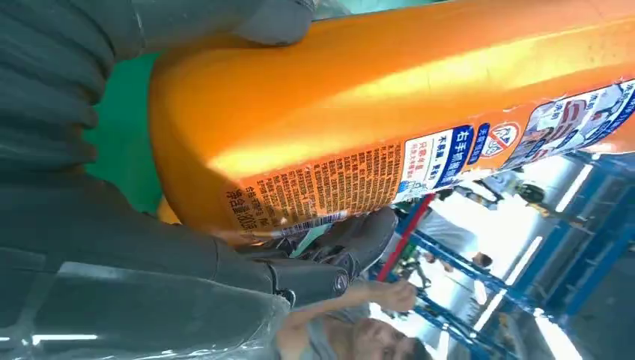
the camera and the spot at [502, 187] more than 2 meters apart?
a: Yes
b: No

a: Yes

